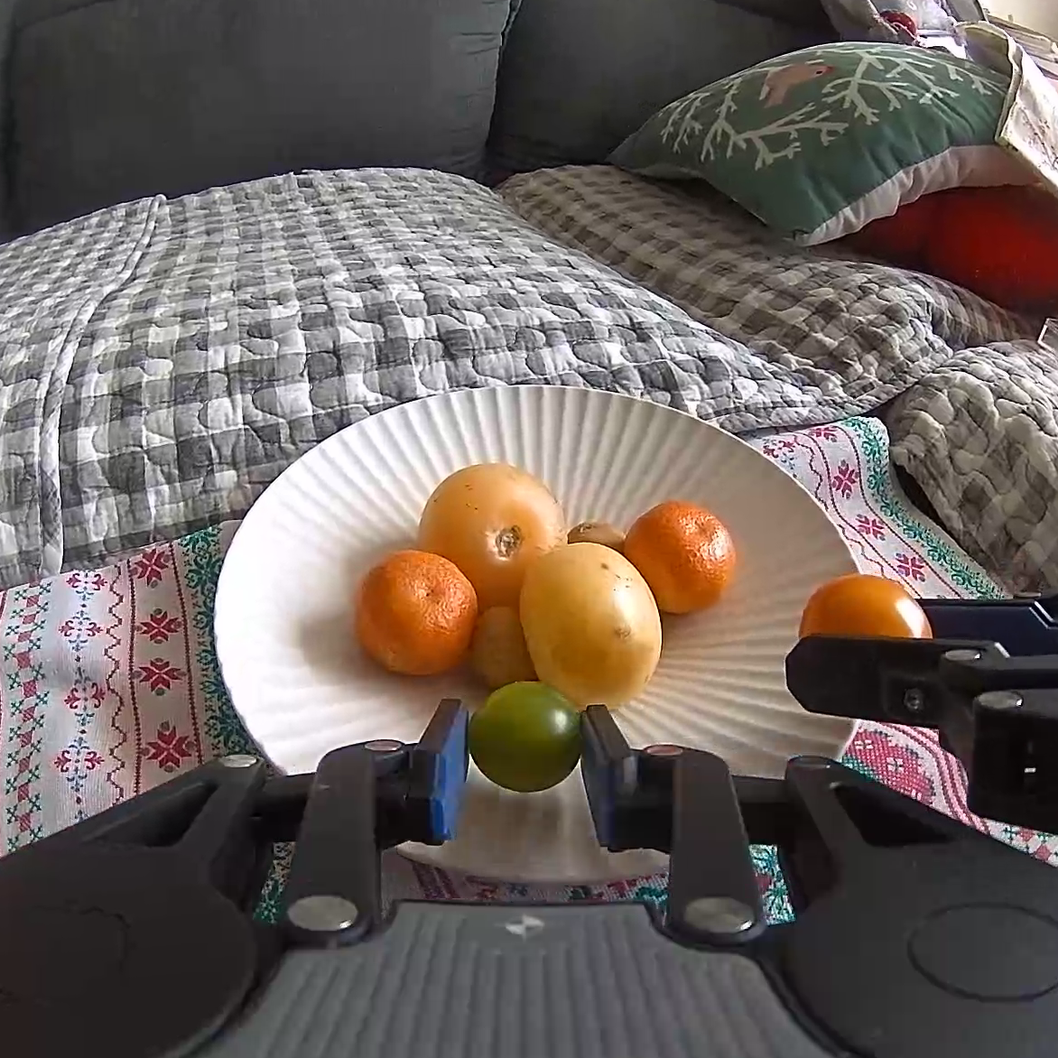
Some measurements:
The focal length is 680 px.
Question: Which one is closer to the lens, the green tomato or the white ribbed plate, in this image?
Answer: the green tomato

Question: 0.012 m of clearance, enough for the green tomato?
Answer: no

